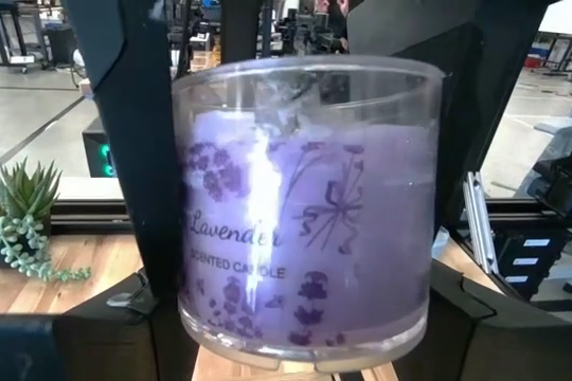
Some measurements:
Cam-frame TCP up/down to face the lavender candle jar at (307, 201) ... up
